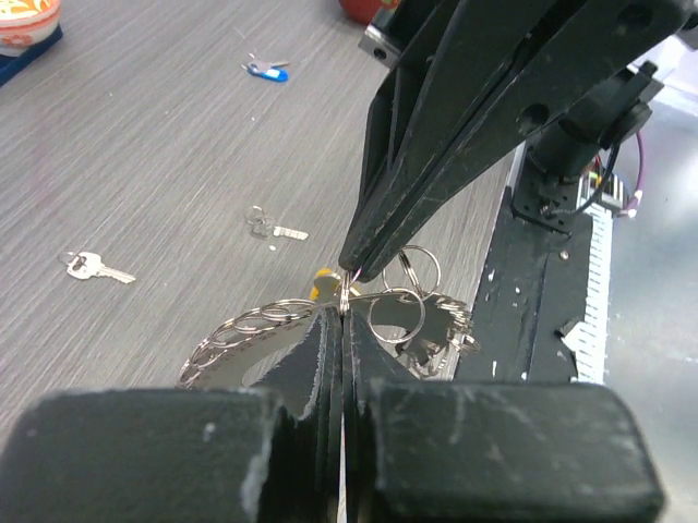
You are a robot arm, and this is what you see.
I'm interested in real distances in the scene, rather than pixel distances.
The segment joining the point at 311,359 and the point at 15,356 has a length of 12.4 inches.
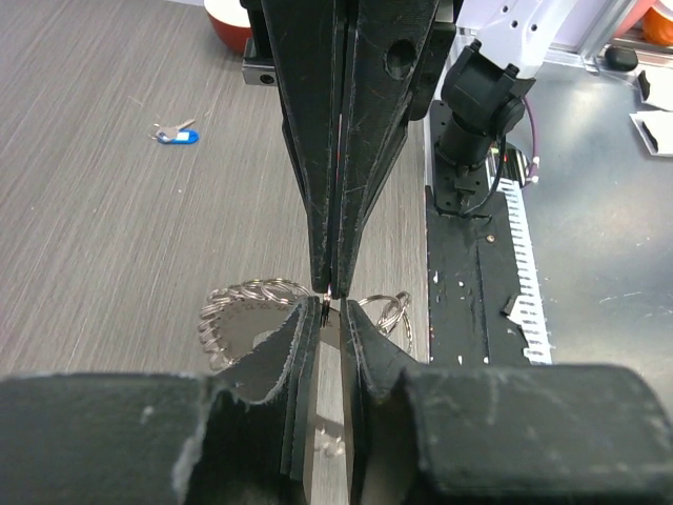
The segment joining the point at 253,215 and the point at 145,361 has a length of 7.4 inches.
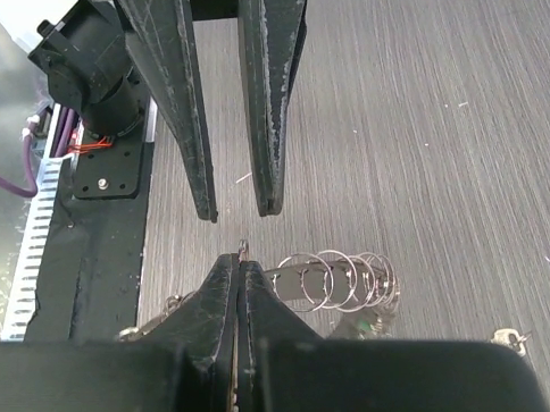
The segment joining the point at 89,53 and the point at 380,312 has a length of 13.0 inches.
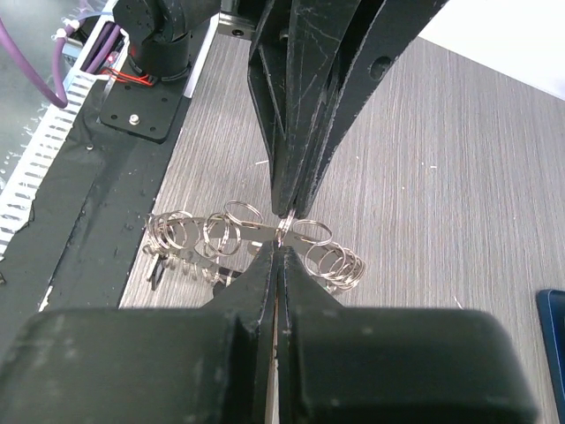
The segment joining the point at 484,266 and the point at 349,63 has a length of 16.4 inches.
